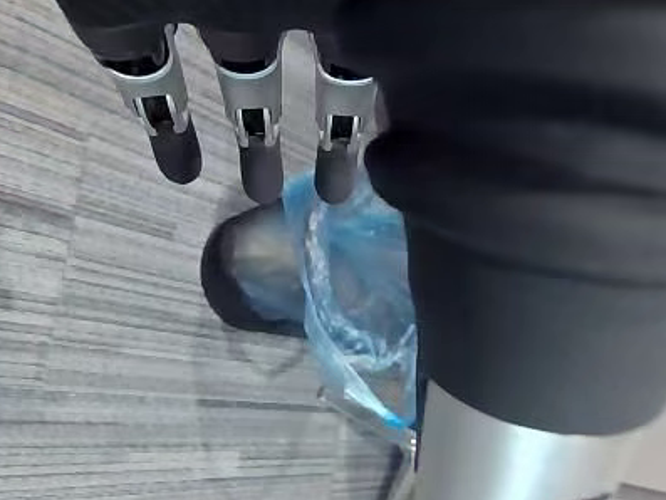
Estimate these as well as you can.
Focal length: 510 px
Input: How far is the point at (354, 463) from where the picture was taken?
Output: roughly 89.7 cm
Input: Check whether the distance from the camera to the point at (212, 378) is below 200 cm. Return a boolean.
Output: true
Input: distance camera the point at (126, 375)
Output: roughly 64.4 cm
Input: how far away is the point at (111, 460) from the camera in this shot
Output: roughly 62.9 cm
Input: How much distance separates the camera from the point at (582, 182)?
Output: roughly 5.7 cm
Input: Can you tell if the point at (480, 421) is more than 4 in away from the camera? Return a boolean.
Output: false
